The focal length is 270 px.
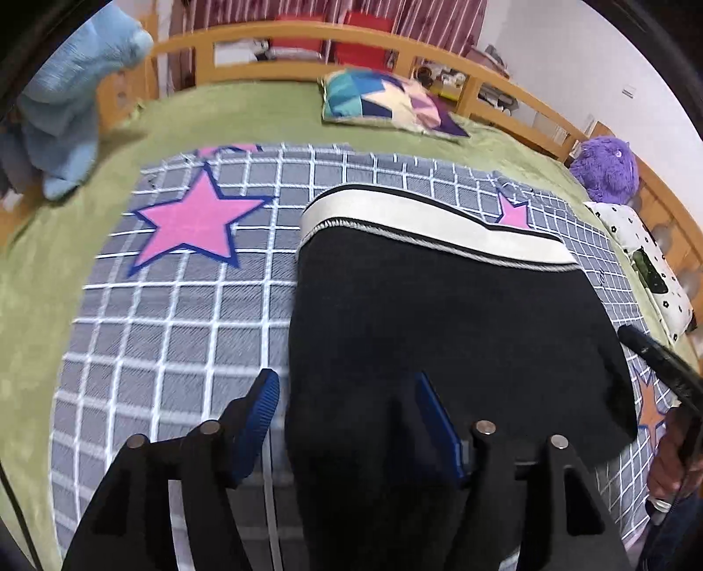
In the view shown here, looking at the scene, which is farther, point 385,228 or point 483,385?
point 385,228

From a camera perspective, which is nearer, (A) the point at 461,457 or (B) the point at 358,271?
(A) the point at 461,457

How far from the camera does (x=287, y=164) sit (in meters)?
0.313

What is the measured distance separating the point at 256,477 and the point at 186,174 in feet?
1.166

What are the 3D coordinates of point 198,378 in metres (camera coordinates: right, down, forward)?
(-0.108, 0.053, 0.169)

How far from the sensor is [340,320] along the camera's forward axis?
0.498ft

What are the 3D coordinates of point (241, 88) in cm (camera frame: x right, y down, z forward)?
(-31.7, -64.5, 56.3)

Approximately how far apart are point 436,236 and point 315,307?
0.105m

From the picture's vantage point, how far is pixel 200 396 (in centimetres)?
16.2

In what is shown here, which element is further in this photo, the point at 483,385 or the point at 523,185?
the point at 523,185

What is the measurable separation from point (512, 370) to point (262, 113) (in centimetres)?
65.9

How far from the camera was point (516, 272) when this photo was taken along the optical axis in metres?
0.195

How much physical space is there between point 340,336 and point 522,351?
12.9 cm

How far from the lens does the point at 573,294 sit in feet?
0.640

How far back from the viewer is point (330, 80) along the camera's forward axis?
0.531 meters

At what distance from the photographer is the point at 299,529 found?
117 millimetres

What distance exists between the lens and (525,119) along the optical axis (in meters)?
1.229
